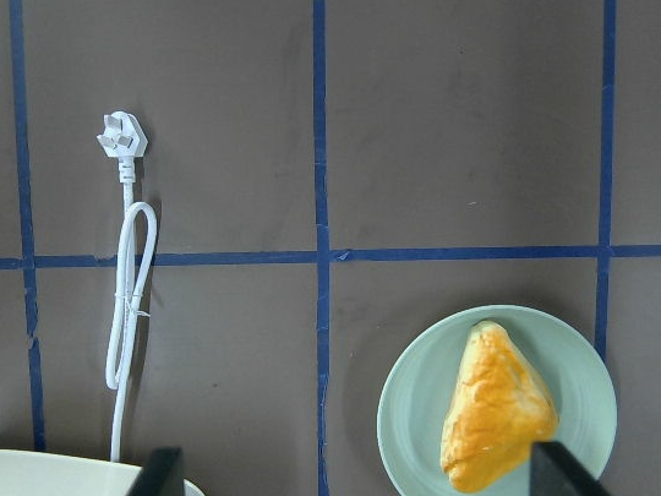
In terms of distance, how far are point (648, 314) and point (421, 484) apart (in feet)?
0.792

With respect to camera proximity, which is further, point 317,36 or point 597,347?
point 597,347

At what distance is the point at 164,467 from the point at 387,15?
409 mm

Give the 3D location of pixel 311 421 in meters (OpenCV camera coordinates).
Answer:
(-0.016, 0.150, 0.488)

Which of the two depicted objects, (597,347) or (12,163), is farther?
(597,347)

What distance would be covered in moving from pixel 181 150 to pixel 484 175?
9.81 inches

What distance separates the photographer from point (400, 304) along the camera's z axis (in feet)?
1.573

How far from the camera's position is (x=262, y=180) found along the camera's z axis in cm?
46.4

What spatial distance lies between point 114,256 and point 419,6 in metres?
0.321

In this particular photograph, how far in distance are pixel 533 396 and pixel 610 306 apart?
111 mm

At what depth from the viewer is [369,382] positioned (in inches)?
19.13

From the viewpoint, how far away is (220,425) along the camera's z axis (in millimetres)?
485

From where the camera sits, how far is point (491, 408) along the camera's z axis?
0.441 m

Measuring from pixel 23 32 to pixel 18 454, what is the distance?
1.130 ft

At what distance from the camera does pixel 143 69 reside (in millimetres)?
451

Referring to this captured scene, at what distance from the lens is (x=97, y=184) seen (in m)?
0.460

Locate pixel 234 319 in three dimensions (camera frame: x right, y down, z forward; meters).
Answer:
(-0.081, 0.060, 0.476)

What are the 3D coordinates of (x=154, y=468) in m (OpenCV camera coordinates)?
(-0.041, 0.051, 0.131)

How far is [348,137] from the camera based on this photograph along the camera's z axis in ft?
1.519

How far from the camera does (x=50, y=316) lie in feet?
1.547
